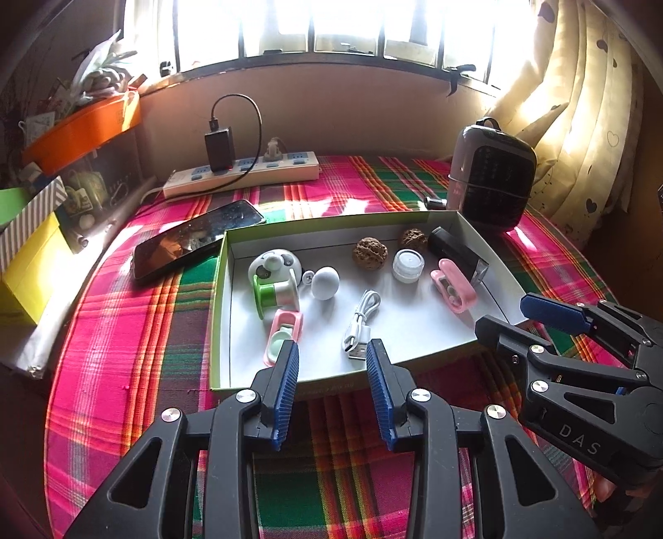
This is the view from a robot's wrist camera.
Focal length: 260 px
Question: Which way, right or left, would the dark phone travel in the picture if someone kicked it straight away from the power strip?
Answer: left

Question: If you swept your eyes up from the bottom edge of the picture, which of the white ball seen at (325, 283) or the power strip would you come to first?
Answer: the white ball

Question: A time-of-flight sensor at the camera times light round trips. Which gives the shorter round trip: the power strip or the dark phone?
Answer: the dark phone

Question: So that the arms' paths don't cross, which object should the right-hand arm in the image handle, the power strip or the dark phone?
Answer: the power strip

Question: In a camera frame with z pointing forward, is the z-offset from the white ball to the power strip negative or positive?
Answer: positive

Question: Sliding a ruler held flat across the picture from its bottom edge upward, which of the power strip or the white ball does the ruler reach first?
Answer: the white ball

